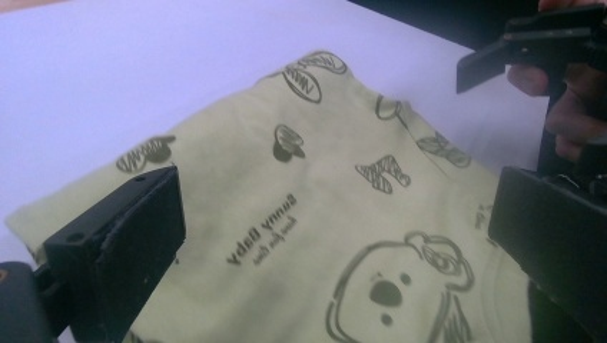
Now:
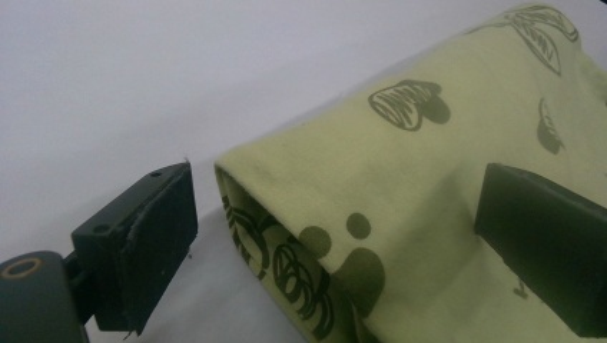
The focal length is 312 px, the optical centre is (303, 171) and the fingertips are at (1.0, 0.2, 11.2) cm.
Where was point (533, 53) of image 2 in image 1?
[292, 91]
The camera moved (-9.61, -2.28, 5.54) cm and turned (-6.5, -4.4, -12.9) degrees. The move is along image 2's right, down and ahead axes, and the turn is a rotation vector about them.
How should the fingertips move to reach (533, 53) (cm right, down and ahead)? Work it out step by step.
Same point in image 1: (292, 91)
Lens distortion: small
Corrected for the turn = (292, 91) rotated by (6.5, 4.4, 12.9) degrees = (339, 54)
Disparity in x = 339 - 533 = -194 px
Pixels from centre = 339 - 303 = 36 px
Depth = (focal length * move right - pixels from centre * move ahead) / disparity = (312 * (-9.61) - 36 * 5.54) / (-194) = (-2998.32 - 199.44) / (-194) = -3197.76 / (-194) = 16.5 cm
Right of the camera = (x - centre x) * depth / focal length = (533 - 303) * 16.5 / 312 = 12.2 cm
Down from the camera = (y - centre y) * depth / focal length = (53 - 171) * 16.5 / 312 = -6.2 cm
Offset = (right, down, depth) - fingertips = (12.2, -6.2, 16.5) - (1.0, 0.2, 11.2) = (11.2, -6.4, 5.3) cm
Is that point where the fingertips would close? no
